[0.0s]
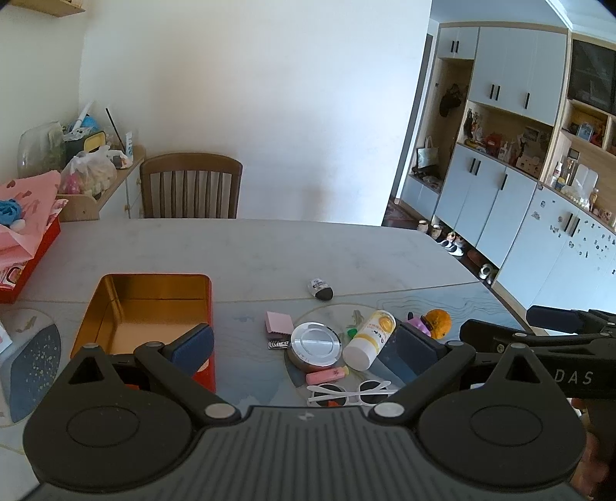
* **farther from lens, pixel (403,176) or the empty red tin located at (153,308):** pixel (403,176)
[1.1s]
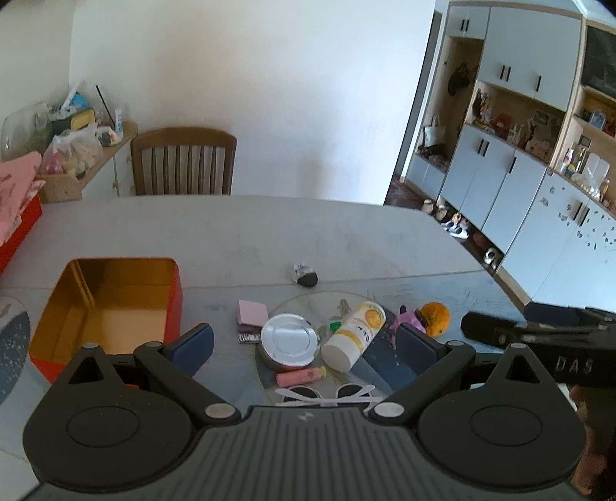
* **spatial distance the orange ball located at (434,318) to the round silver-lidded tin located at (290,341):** 9 inches
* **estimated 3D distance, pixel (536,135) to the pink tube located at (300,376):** 104 inches
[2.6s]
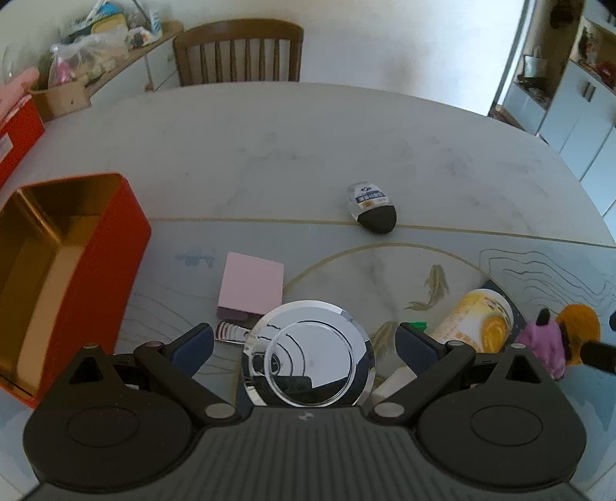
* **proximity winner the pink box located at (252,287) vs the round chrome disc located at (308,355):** the round chrome disc
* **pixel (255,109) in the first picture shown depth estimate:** 45 inches
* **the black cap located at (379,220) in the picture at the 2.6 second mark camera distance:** 9 inches
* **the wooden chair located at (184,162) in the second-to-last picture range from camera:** 44 inches
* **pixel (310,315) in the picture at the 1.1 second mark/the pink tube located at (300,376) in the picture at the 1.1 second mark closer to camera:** the pink tube located at (300,376) in the picture at the 1.1 second mark
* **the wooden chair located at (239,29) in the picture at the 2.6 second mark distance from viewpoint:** 29 inches
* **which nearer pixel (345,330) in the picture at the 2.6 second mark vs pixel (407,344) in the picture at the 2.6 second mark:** pixel (407,344) in the picture at the 2.6 second mark
